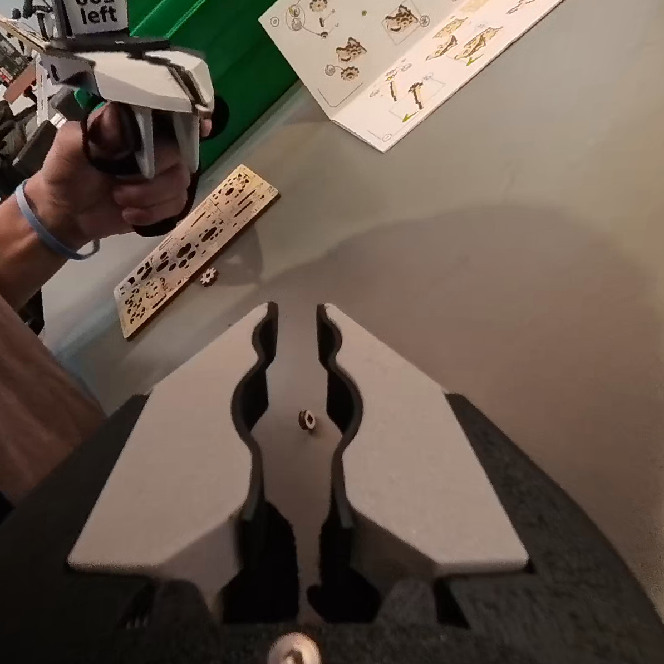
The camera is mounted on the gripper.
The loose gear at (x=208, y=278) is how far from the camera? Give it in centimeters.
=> 32.4 centimetres
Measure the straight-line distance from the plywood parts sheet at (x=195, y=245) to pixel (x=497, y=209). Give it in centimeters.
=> 23.9 centimetres
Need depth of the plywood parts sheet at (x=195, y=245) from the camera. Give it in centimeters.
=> 36.7 centimetres
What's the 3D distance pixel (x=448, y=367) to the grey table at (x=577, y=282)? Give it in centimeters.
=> 5.8 centimetres
